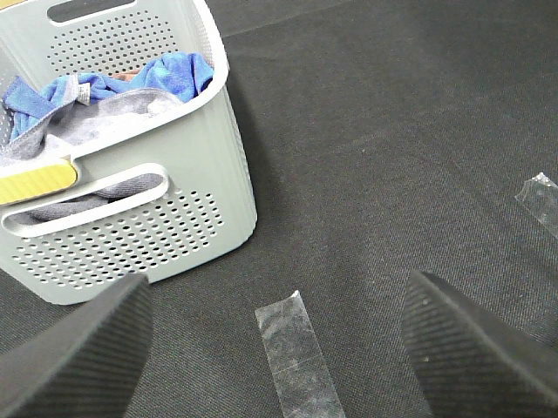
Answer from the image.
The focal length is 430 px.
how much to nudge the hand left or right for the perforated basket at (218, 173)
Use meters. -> 0.046 m left
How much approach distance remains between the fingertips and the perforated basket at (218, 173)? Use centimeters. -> 24.0 cm
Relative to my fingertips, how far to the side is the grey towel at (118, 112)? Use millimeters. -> 180 mm left
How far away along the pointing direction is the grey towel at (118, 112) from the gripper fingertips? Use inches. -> 15.9 in
